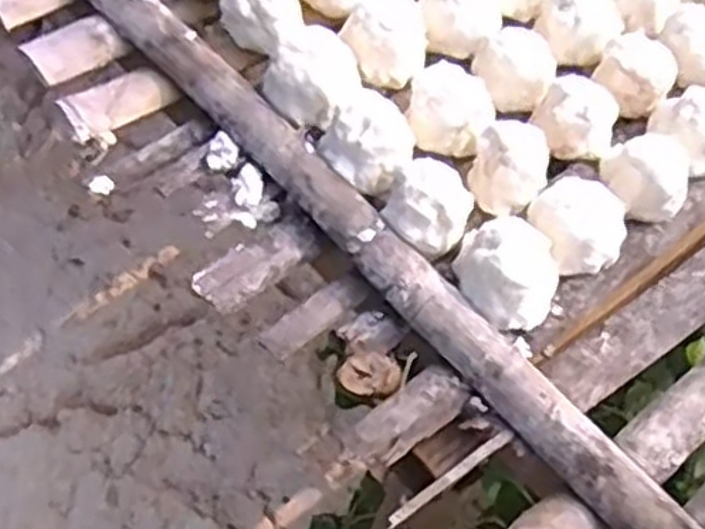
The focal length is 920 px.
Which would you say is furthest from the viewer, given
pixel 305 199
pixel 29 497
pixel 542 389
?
pixel 29 497

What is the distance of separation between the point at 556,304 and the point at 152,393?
0.729 m

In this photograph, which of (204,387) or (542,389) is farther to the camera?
(204,387)

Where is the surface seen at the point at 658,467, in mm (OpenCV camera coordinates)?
(218, 144, 640)

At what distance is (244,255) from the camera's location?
707 millimetres

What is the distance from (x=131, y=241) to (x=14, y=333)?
207 mm

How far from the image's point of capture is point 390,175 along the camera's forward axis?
734 mm

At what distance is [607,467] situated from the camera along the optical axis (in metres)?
0.618

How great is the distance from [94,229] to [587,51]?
810mm

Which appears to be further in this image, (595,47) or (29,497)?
(29,497)

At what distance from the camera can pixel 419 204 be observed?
700 mm

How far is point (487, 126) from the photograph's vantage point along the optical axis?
754mm

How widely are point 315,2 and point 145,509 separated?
0.707 m

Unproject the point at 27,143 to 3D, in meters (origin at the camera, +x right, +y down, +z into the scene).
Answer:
(-0.509, -0.188, 1.501)

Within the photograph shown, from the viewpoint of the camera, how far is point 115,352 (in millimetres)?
1309

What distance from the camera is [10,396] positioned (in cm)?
130.5

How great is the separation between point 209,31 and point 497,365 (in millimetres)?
412

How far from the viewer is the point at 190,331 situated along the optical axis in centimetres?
130.7

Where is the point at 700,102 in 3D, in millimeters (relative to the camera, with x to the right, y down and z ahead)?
(294, -136, 776)

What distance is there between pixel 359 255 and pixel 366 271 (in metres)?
0.014

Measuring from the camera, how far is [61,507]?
1.223 m

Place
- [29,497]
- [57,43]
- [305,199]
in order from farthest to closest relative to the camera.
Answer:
[29,497] → [57,43] → [305,199]

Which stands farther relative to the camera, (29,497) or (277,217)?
(29,497)
